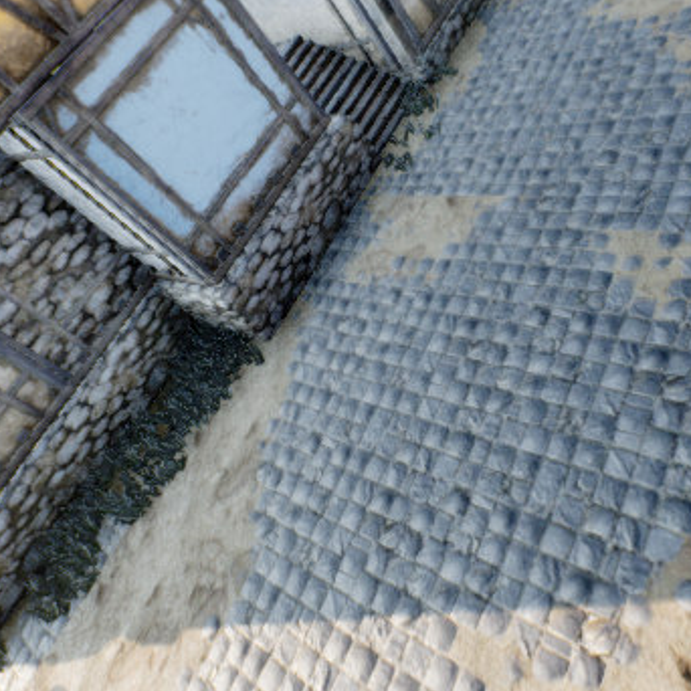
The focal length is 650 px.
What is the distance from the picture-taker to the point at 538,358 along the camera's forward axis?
6226 millimetres

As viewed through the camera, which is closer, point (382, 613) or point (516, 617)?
point (516, 617)

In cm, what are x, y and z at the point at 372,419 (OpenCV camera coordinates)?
(31, 75, 705)

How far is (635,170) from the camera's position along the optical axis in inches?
265

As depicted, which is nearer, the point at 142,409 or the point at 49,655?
the point at 49,655

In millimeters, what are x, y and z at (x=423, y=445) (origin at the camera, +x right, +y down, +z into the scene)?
(780, 944, 6488)

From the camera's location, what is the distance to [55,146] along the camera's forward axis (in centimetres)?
681

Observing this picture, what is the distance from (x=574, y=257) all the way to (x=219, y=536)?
4.88 m

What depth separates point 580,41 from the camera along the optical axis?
8496mm

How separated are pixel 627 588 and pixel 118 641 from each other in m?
5.38

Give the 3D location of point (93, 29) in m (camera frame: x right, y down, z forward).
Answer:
(-2.73, -3.47, 6.83)

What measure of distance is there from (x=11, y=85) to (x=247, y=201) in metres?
3.02

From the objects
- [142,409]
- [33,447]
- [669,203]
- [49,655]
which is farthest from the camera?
[142,409]

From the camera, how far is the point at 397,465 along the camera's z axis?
6.55 m

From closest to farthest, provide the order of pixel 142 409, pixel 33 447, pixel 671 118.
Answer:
pixel 671 118, pixel 33 447, pixel 142 409

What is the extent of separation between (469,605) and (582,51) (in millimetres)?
7150

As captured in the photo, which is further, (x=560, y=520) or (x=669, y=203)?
(x=669, y=203)

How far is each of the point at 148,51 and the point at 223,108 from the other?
3.72 feet

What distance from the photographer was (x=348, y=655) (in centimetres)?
582

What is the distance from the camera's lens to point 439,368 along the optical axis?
688cm

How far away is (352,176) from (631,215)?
423 cm

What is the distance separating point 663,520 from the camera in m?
4.87

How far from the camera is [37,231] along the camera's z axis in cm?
831
